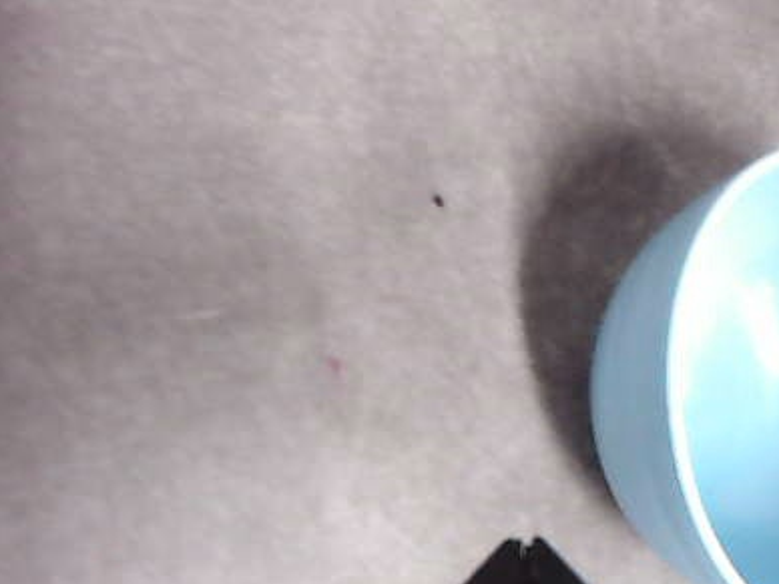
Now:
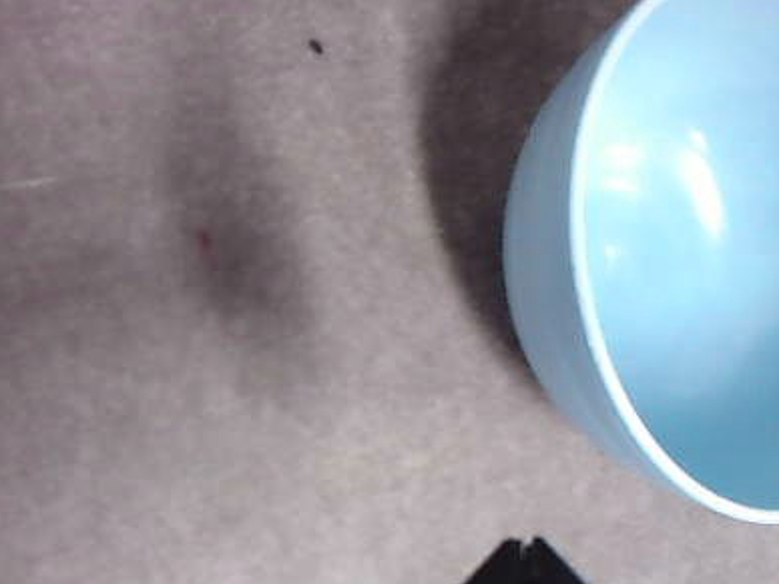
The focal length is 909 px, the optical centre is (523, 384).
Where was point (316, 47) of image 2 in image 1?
[438, 200]
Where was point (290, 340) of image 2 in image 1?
[399, 457]
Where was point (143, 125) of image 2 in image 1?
[293, 266]
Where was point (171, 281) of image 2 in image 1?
[305, 402]
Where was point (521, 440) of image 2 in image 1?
[592, 555]
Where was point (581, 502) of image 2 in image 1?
out of view
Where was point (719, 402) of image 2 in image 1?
[775, 527]
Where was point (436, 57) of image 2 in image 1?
[537, 209]
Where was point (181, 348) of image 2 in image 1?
[308, 462]
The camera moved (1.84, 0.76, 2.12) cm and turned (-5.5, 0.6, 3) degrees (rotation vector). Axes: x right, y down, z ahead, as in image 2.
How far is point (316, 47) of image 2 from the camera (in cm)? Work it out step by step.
In image 1: (438, 200)
Lens distortion: small
Without the rotation = (438, 200) rotated by (5.5, -0.6, -3) degrees = (414, 112)
Parallax in x = 414 − 316 = 98 px
Pixels from centre = 414 − 523 = -109 px
Depth = (focal length × move right − pixels from centre × move ahead) ÷ parallax = (909 × 1.84 − (-109) × 2.12) ÷ 98 = (1672.56 − (-231.08)) ÷ 98 = 1903.64 ÷ 98 = 19.4 cm
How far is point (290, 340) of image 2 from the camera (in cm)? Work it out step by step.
In image 1: (399, 457)
Lens distortion: small
Without the rotation = (399, 457) rotated by (5.5, -0.6, -3) degrees = (391, 376)
Parallax in x = 391 − 290 = 101 px
Pixels from centre = 391 − 523 = -132 px
Depth = (focal length × move right − pixels from centre × move ahead) ÷ parallax = (909 × 1.84 − (-132) × 2.12) ÷ 101 = (1672.56 − (-279.84)) ÷ 101 = 1952.4 ÷ 101 = 19.3 cm
